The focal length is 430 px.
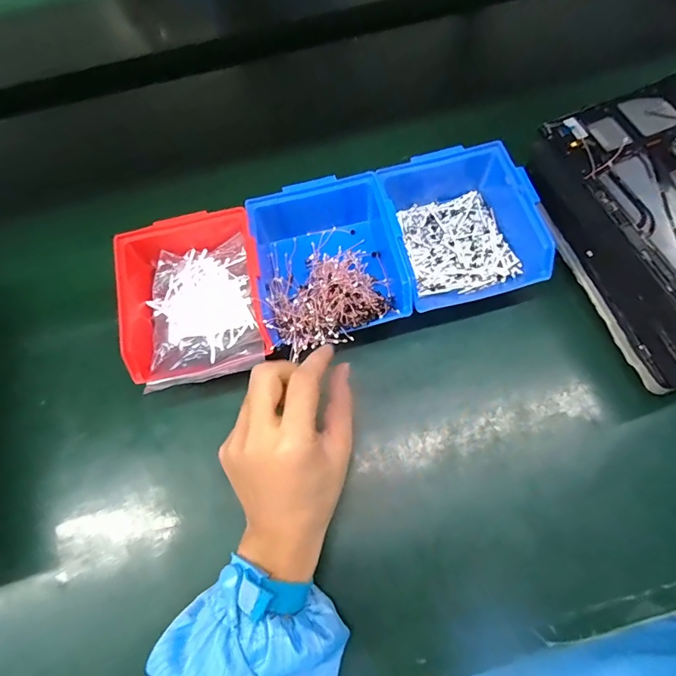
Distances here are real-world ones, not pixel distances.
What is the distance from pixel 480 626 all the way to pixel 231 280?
0.342m

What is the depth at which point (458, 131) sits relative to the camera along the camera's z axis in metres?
0.621

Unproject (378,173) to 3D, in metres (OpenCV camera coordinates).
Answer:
(0.037, -0.149, 0.387)

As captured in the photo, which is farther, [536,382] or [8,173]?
[8,173]

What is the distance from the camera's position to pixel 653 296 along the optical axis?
32.7cm

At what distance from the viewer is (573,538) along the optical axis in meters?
0.327

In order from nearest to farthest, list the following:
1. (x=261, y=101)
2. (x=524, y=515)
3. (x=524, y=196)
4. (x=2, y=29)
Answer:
(x=524, y=515)
(x=524, y=196)
(x=261, y=101)
(x=2, y=29)

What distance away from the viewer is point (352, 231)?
436mm

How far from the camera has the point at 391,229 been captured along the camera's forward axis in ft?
1.205

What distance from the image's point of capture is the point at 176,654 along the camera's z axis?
10.81 inches

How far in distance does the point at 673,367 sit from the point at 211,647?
1.251 feet

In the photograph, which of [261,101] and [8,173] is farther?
[261,101]

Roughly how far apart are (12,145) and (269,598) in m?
0.557

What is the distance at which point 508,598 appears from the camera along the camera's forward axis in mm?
317

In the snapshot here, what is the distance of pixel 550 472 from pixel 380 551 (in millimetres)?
151

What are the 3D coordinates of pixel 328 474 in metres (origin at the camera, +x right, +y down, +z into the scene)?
(-0.007, 0.093, 0.294)

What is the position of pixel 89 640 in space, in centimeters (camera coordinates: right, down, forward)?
(-19.0, 23.1, 32.7)

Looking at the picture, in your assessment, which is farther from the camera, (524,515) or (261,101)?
(261,101)

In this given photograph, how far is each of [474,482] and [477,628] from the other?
10.2cm

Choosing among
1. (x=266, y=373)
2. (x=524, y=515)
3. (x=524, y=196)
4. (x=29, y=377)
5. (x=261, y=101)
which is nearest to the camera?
(x=266, y=373)

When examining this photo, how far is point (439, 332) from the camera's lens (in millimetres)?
421

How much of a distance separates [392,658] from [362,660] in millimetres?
21

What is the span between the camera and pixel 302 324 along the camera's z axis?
0.358 meters
